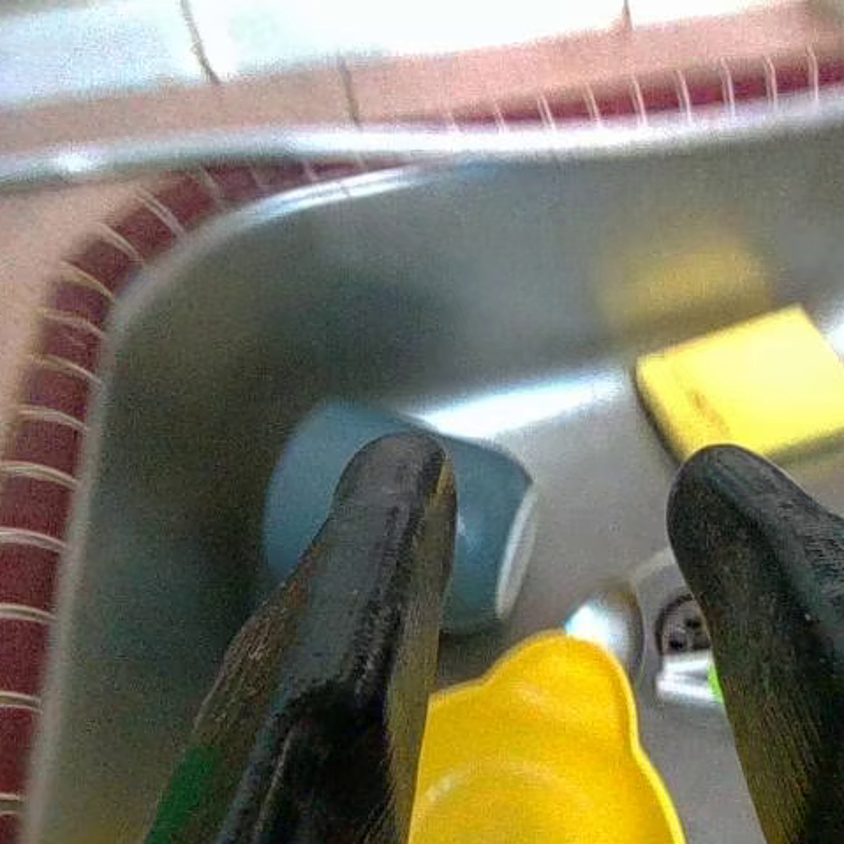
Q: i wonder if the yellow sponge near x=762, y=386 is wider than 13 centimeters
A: No
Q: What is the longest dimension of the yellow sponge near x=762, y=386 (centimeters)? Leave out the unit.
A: 10.0
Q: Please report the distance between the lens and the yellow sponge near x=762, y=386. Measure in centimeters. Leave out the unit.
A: 35.6
